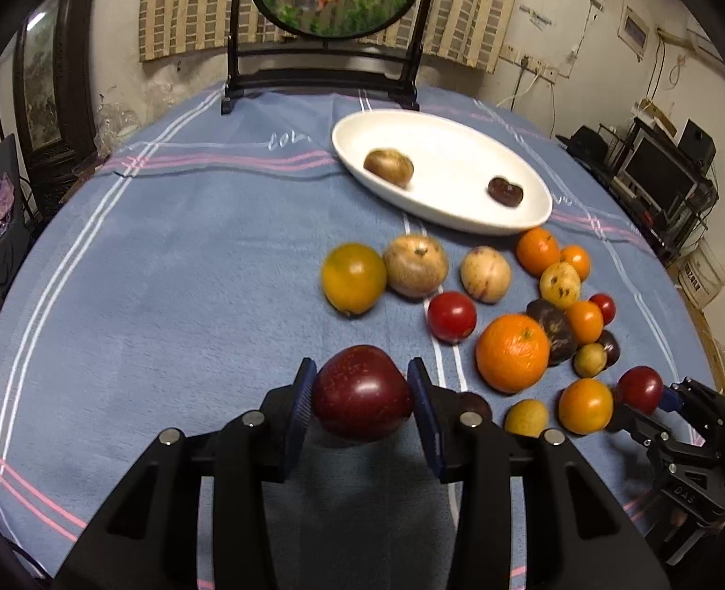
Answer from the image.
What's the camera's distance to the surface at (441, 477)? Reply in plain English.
6.5 cm or so.

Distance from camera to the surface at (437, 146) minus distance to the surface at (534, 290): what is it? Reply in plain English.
12.4 cm behind.

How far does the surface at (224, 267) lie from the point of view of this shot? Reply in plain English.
Depth: 17.9 cm.

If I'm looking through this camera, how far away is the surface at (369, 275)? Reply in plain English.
It's roughly 15.7 cm from the lens.

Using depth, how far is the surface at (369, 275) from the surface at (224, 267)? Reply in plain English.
10.0 cm

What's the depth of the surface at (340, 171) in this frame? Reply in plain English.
Approximately 26.0 cm.

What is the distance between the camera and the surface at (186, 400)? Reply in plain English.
Depth: 12.3 cm.

